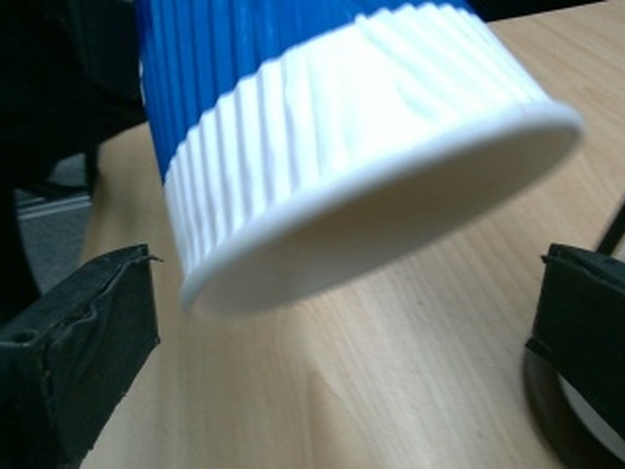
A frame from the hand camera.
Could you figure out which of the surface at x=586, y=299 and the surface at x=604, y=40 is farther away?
The surface at x=604, y=40
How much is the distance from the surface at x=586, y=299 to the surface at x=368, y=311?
Approximately 157mm
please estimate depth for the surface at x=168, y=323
Approximately 230mm
